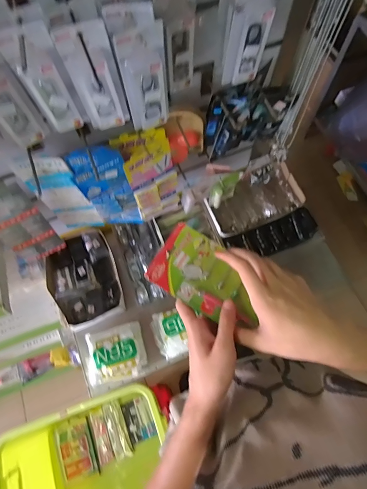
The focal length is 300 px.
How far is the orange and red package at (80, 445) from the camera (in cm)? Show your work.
Endpoints: (70, 421), (82, 477)
Actual size ≈ 21.3 cm
Apparent size = √((82 − 70)² + (477 − 421)²) = 57 px
Distance from the camera = focal length × actual size / apparent size = 300 × 21.3 / 57 = 112.1 cm
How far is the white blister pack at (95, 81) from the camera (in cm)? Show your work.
Endpoints: (76, 23), (107, 129)
Actual size ≈ 14.7 cm
Apparent size = √((107 − 76)² + (129 − 23)²) = 110 px
Distance from the camera = focal length × actual size / apparent size = 300 × 14.7 / 110 = 40.1 cm
